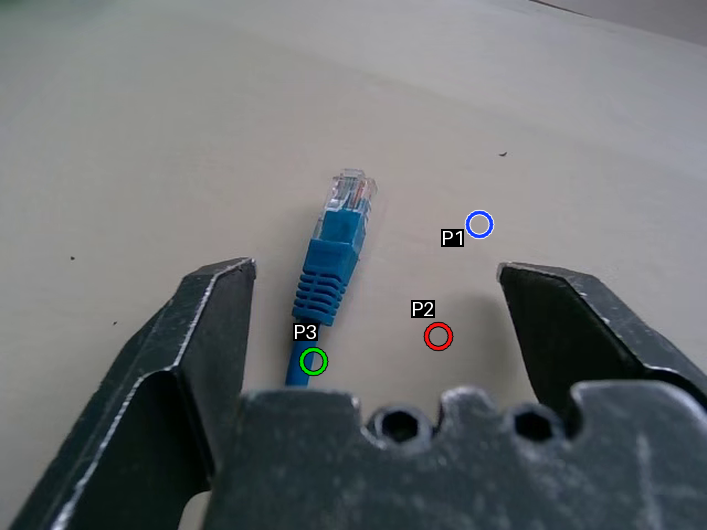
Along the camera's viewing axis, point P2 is 0.10 meters out.
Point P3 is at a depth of 0.10 meters.
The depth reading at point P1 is 0.12 meters.
